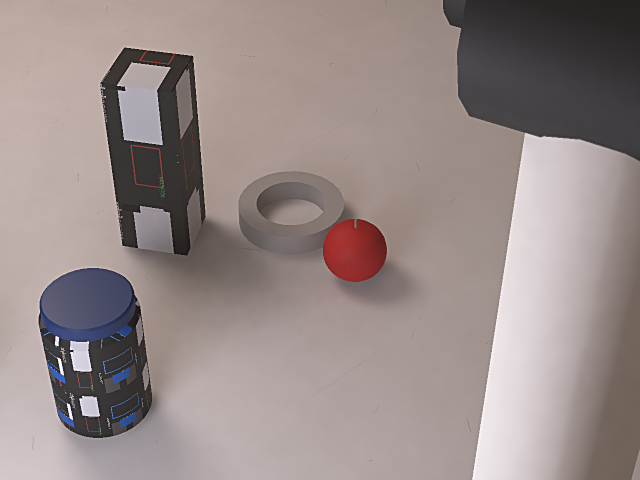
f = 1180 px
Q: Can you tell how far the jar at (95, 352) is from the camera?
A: about 98 cm
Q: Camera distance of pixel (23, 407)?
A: about 109 cm
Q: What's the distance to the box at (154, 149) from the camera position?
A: about 117 cm
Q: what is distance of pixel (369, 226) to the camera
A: about 120 cm
